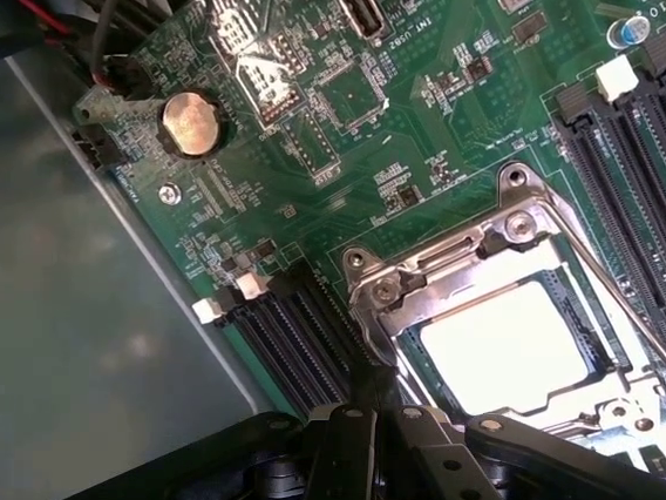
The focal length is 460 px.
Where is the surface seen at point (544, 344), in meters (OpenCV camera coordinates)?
(0.066, 0.029, 0.142)

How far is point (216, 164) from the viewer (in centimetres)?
15.6

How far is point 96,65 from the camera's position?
0.123 m

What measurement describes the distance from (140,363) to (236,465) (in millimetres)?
67

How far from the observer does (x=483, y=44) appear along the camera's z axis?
12.5cm

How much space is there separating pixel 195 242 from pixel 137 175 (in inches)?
1.22

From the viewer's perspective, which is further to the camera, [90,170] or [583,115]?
[90,170]

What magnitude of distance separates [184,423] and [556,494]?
0.110 m

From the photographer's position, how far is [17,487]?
103 mm

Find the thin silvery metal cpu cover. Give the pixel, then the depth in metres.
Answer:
(450, 270), 0.143 metres

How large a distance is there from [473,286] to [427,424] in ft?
0.166

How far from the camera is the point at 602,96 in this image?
4.46 inches

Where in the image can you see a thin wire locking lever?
[600, 272]

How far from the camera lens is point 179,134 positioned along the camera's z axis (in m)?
0.149

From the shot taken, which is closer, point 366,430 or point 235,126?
point 366,430

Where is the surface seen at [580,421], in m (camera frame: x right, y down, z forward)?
(0.082, 0.057, 0.152)

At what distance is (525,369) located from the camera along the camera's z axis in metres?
0.146

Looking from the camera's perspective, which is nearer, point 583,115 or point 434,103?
point 583,115

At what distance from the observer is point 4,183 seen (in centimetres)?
13.2
